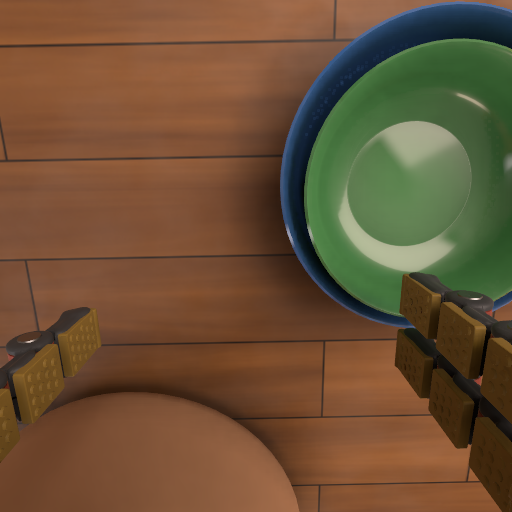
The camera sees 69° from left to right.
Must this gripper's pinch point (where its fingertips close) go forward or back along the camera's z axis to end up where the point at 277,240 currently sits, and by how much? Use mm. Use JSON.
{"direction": "forward", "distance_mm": 64}

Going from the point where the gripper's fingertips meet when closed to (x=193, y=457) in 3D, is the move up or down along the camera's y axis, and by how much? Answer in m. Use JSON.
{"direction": "down", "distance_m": 0.079}

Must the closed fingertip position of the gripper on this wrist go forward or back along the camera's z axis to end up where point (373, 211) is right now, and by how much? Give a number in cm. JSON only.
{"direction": "forward", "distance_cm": 4.6}

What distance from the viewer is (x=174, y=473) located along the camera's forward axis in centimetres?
18.7

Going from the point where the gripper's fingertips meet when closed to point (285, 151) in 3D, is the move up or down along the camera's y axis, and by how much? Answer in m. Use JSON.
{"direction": "up", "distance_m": 0.078}

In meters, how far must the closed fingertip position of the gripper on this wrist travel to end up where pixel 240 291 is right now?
0.074

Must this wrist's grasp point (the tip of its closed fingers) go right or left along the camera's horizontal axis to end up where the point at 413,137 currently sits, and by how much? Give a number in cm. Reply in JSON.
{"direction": "right", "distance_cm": 8.9}

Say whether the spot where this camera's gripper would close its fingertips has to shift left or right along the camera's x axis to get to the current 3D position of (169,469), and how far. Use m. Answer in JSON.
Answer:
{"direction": "left", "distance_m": 0.041}

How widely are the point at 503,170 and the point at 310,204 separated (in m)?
0.112

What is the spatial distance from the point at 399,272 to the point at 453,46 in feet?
0.372

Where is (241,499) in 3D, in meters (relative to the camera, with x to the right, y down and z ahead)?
(-0.008, 0.128, 0.195)

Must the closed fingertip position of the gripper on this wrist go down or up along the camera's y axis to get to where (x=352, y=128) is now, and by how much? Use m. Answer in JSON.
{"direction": "up", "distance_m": 0.096}

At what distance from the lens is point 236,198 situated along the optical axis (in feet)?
0.734

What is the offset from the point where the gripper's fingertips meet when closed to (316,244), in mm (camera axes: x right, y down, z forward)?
(32, -35, 12)

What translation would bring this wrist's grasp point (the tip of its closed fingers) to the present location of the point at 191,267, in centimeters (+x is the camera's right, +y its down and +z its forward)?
(-3.8, -2.2, 6.8)

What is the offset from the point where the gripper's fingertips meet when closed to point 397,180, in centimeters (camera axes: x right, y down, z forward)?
(8.2, -7.2, 4.2)

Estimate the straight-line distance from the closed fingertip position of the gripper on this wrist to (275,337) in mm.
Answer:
87

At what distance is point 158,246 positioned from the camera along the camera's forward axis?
0.231 metres

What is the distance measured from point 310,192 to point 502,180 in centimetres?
11.2

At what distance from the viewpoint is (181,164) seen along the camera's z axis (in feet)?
0.716
